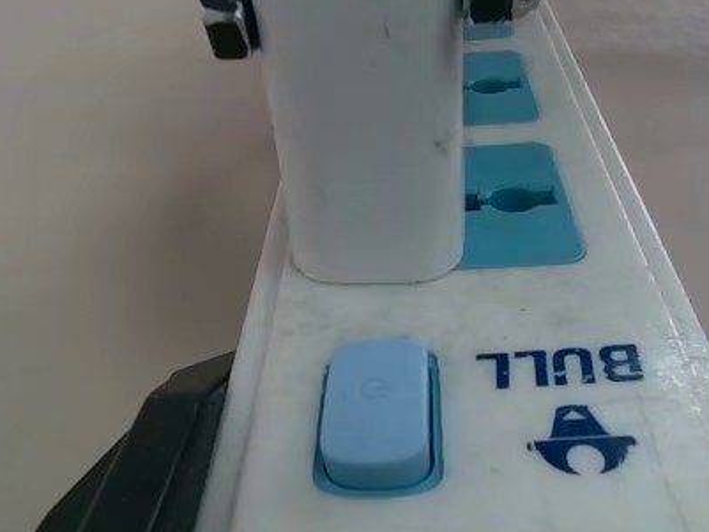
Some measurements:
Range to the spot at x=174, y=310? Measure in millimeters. 144mm
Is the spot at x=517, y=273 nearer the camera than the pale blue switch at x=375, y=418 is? No
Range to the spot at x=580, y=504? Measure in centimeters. 6.2cm
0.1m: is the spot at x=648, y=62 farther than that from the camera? Yes
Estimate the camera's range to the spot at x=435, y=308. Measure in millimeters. 86mm
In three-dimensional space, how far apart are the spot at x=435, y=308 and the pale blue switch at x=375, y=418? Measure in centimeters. 2.1cm
